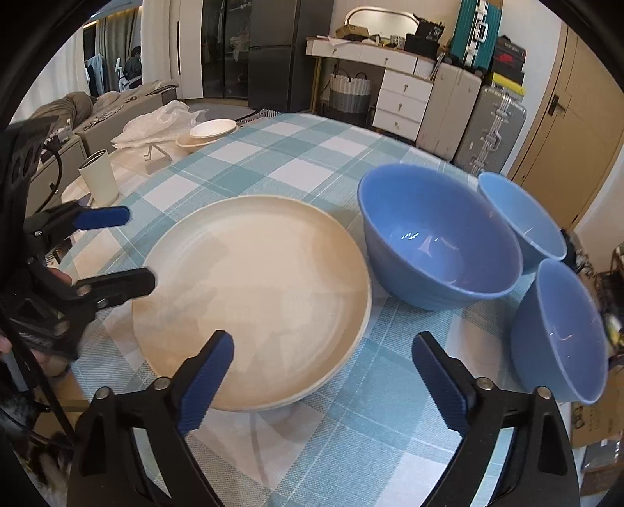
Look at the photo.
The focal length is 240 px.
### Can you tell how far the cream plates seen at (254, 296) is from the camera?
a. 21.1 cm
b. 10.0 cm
a.

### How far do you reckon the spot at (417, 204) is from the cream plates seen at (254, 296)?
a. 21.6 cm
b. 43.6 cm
a.

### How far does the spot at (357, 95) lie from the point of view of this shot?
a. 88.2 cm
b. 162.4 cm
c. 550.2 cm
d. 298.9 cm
b.

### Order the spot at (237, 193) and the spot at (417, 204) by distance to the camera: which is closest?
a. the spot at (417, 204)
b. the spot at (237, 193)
a.

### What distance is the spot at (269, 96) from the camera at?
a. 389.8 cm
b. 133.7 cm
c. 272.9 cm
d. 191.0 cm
d.

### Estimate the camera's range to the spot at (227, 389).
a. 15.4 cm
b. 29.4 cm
a.

